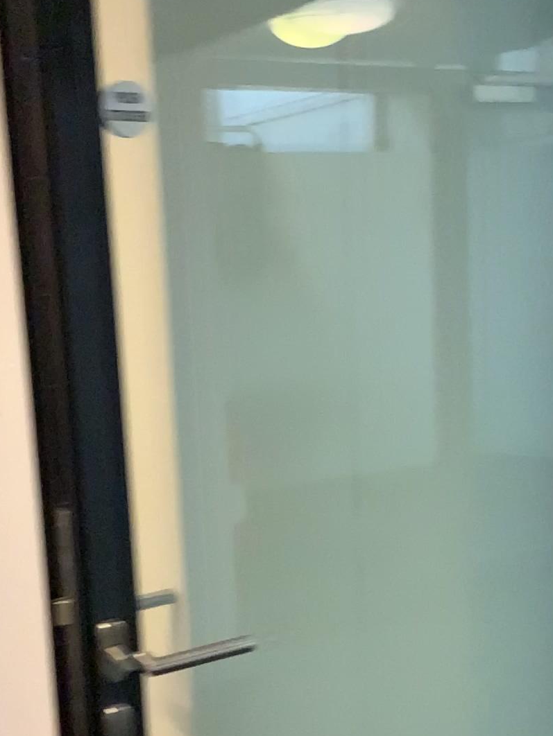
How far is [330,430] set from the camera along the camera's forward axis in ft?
5.02

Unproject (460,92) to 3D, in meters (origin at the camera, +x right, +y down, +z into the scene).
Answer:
(0.26, -0.39, 1.61)

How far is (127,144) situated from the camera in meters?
1.38

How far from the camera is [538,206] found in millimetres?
1707

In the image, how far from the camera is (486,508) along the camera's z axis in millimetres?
1695

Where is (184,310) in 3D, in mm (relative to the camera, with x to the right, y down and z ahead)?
(-114, -70, 1373)

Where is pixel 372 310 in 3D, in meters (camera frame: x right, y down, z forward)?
(0.13, -0.08, 1.55)

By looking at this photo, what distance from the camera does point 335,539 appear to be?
1549 mm

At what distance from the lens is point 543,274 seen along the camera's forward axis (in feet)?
5.65

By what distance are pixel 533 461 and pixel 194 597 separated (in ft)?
2.03

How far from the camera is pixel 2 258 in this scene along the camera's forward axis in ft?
4.01

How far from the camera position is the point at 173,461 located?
137 centimetres

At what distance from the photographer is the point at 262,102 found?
1.43m

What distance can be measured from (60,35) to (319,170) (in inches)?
16.0
